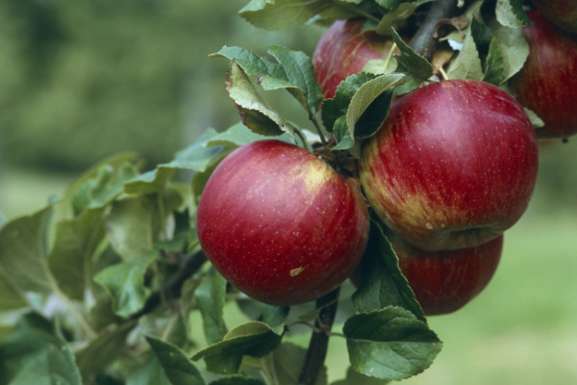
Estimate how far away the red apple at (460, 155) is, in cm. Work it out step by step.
Edges: (359, 165), (538, 165)
Physical span ≈ 7.1 cm
Span in the image = 538 − 359 = 179 px
Focal length ≈ 2230 px
Distance = focal length × physical span / span in the image = 2230 × 7.1 / 179 = 88.5 cm
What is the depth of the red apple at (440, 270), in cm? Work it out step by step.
Edges: (388, 238), (503, 238)
Physical span ≈ 4.8 cm
Span in the image = 503 − 388 = 115 px
Distance = focal length × physical span / span in the image = 2230 × 4.8 / 115 = 93.1 cm
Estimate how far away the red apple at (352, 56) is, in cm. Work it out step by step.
Edges: (321, 91), (392, 41)
Physical span ≈ 3.7 cm
Span in the image = √((392 − 321)² + (91 − 41)²) = 87 px
Distance = focal length × physical span / span in the image = 2230 × 3.7 / 87 = 94.8 cm
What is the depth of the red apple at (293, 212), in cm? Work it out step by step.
Edges: (197, 222), (369, 222)
Physical span ≈ 6.8 cm
Span in the image = 369 − 197 = 172 px
Distance = focal length × physical span / span in the image = 2230 × 6.8 / 172 = 88.2 cm
